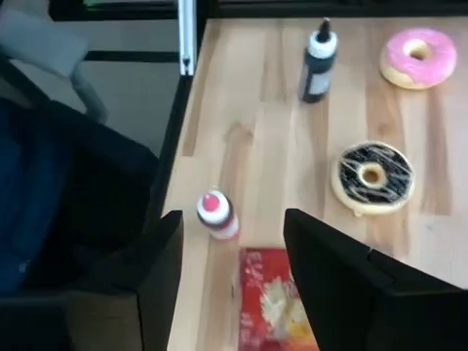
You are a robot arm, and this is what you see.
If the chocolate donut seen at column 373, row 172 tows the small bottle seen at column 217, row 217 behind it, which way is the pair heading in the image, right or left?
Right.
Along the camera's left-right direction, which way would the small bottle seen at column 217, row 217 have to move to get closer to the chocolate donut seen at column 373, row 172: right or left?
Right.
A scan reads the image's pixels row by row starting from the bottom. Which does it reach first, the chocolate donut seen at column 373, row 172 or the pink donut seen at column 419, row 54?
The chocolate donut.
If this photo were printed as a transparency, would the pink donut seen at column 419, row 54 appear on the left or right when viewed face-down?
Left.
